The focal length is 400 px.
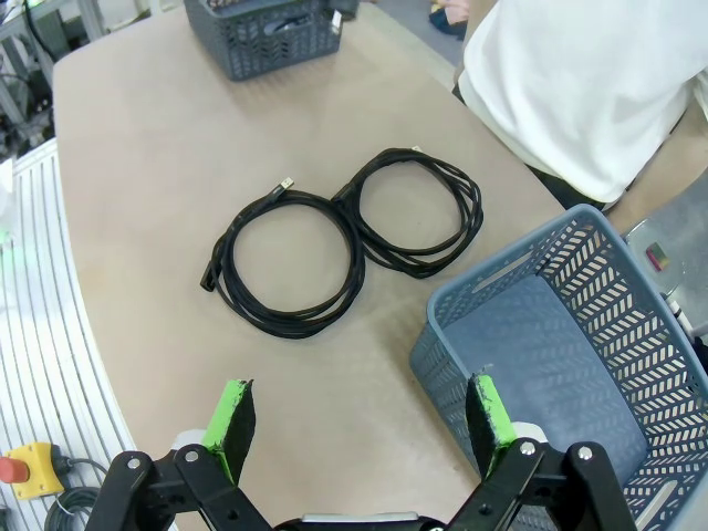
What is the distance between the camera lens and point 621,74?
377 mm

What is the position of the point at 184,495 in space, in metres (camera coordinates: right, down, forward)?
(-0.044, 0.057, 0.086)

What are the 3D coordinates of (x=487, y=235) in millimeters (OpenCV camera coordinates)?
(164, -48, 473)

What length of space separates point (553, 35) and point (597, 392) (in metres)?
0.448

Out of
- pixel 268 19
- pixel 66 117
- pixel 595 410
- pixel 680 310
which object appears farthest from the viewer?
pixel 680 310

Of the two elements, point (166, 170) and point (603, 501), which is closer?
point (603, 501)

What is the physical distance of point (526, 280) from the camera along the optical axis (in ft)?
1.462

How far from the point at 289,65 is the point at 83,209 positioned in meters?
0.389

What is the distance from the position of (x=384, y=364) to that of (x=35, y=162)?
81.4cm

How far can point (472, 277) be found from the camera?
0.308 metres

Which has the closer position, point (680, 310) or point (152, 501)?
point (152, 501)

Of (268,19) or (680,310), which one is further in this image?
(680,310)

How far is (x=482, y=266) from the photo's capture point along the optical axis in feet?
1.016

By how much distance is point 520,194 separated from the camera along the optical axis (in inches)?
20.01

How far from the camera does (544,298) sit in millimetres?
437

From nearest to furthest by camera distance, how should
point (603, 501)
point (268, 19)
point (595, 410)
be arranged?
point (603, 501)
point (595, 410)
point (268, 19)

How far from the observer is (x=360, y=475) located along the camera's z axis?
1.131 ft

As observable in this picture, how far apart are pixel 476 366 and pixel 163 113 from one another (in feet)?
1.829

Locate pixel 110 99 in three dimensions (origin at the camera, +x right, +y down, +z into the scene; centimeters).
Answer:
(-41.4, -29.7, 54.3)

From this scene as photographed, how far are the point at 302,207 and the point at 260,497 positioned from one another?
1.056 feet

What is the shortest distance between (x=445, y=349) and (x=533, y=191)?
340 millimetres

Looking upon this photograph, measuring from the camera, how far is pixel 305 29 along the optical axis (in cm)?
53.8

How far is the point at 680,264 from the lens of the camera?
1.122m
